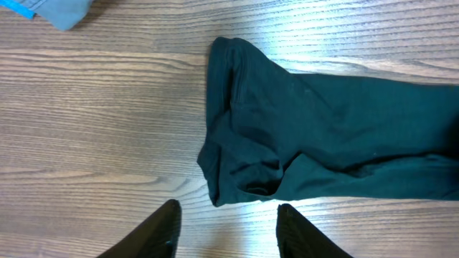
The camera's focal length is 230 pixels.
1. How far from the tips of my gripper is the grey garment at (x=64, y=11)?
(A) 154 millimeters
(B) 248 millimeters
B
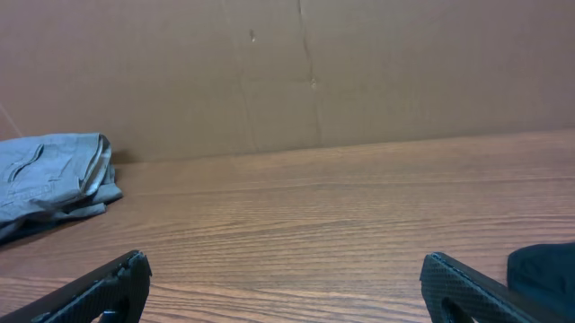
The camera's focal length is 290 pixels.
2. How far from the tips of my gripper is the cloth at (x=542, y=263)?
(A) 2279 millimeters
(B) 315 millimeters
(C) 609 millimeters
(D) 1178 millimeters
B
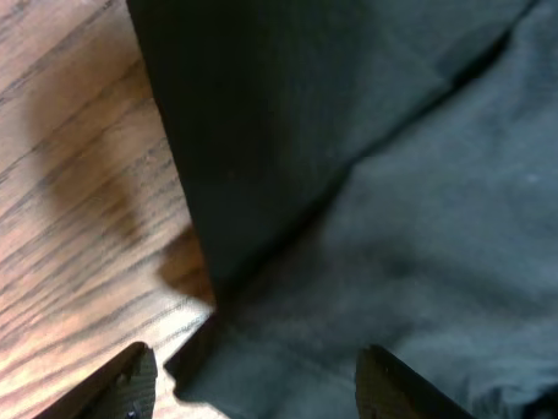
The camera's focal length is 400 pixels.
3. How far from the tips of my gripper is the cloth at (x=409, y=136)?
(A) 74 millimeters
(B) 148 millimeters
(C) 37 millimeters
A
